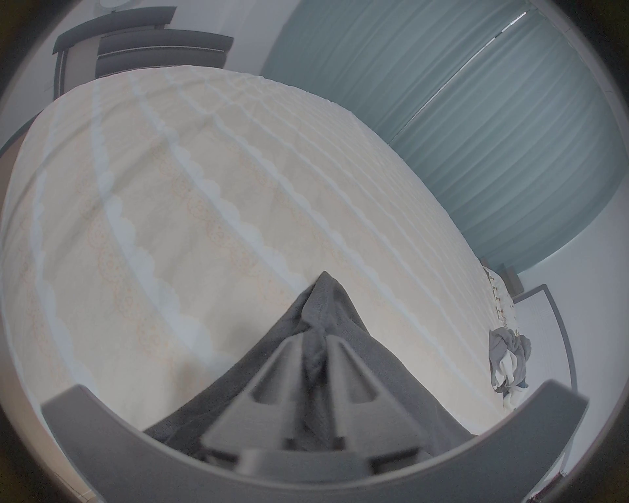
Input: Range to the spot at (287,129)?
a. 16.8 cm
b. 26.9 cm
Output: b. 26.9 cm
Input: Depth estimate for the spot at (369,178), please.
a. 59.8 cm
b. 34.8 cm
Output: b. 34.8 cm
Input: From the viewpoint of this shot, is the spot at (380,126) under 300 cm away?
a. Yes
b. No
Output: a. Yes
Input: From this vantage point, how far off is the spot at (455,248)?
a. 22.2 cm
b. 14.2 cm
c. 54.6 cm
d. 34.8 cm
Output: c. 54.6 cm
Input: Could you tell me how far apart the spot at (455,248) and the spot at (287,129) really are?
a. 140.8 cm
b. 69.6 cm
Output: b. 69.6 cm
